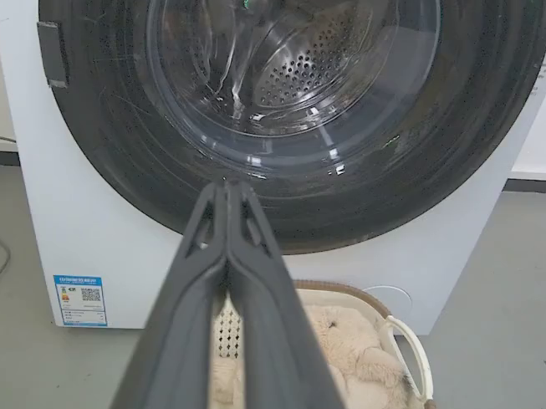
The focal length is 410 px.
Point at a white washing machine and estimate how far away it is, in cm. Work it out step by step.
Pixel: (293, 35)
Opposite edges: (10, 106), (538, 106)
Size in the image = 538 - 10 = 528 px
Physical size: about 60.3 cm
Depth = focal length * physical size / size in the image = 410 * 60.3 / 528 = 46.8 cm
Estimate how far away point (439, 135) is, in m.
0.455
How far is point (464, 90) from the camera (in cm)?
42.9
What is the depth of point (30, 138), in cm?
47.3
